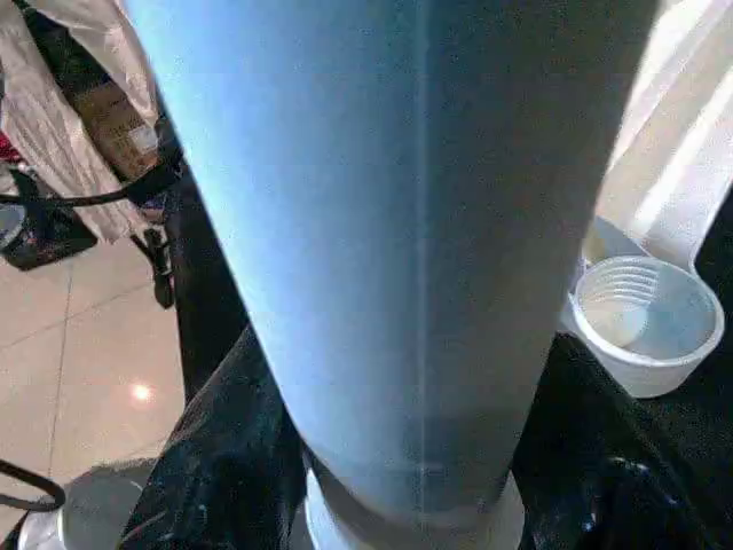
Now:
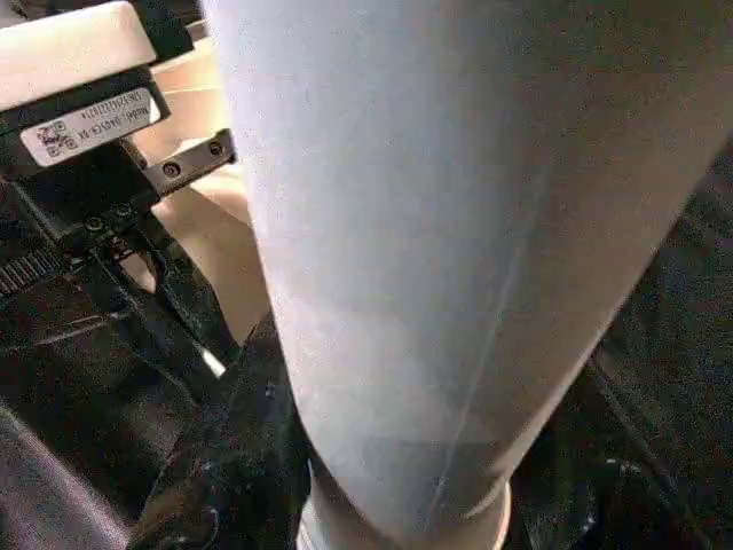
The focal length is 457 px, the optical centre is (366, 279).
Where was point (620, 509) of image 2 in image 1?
on the gripper
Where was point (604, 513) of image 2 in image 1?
on the gripper
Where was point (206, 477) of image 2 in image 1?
on the gripper
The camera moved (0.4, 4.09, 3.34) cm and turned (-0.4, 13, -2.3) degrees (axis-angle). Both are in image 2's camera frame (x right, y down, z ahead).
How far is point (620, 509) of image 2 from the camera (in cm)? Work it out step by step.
Same point in image 1: it moves with the camera, so can't triangulate
Estimated depth ≈ 6.5 cm
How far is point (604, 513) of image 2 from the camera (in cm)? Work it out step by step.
Same point in image 1: it moves with the camera, so can't triangulate
Estimated depth ≈ 6.6 cm
